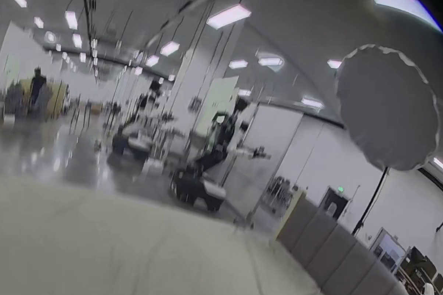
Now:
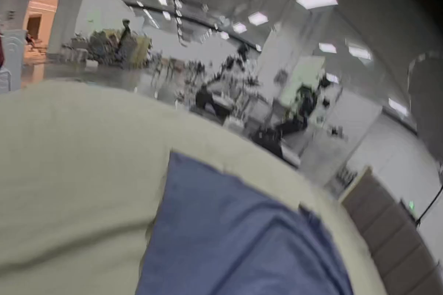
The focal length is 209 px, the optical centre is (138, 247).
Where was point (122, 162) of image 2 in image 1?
out of view
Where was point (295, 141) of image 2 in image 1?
[217, 171]
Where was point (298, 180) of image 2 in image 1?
[228, 237]
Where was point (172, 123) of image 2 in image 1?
[65, 228]
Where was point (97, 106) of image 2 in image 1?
out of view
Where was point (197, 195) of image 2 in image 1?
out of view
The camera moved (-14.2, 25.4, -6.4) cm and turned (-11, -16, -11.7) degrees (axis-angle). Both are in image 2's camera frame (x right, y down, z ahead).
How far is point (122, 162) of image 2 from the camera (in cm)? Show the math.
Match in image 1: out of view, so can't triangulate
Depth ≈ 38.5 cm
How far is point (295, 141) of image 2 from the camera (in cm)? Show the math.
Match in image 1: (217, 171)
Lens distortion: too large to triangulate
Depth ≈ 275.8 cm
